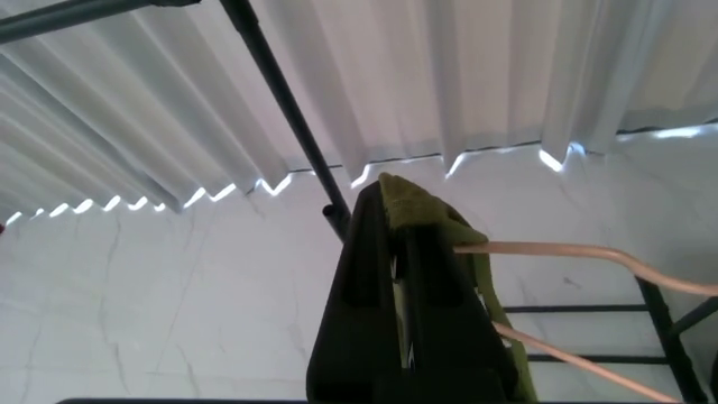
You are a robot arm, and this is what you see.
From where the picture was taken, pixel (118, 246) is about 181 cm away.
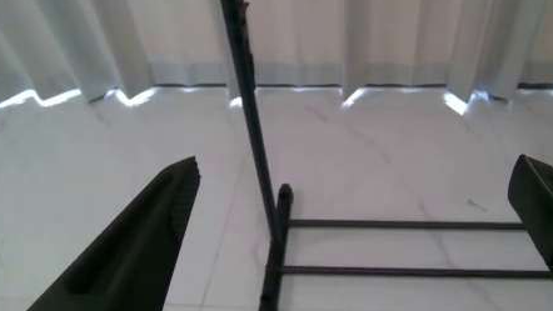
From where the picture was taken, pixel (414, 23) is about 135 cm away.
